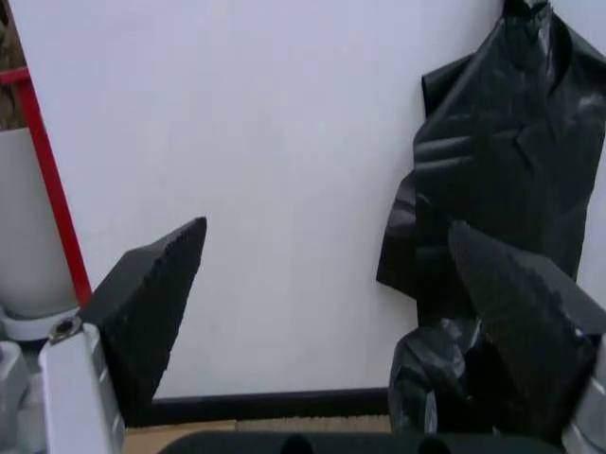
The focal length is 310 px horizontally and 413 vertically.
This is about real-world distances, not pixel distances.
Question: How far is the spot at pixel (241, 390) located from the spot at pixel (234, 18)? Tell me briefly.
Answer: approx 53.8 cm

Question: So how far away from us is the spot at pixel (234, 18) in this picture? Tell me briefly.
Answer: Around 47.4 cm.

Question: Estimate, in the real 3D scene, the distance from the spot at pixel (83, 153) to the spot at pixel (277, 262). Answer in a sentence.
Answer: That's roughly 36.4 cm.

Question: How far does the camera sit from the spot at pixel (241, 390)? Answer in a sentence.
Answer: The depth is 66.1 cm.

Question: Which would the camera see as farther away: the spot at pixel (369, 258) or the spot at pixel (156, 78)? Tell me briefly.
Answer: The spot at pixel (369, 258).

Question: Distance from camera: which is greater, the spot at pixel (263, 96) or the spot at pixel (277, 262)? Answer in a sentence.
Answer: The spot at pixel (277, 262) is the farther one.

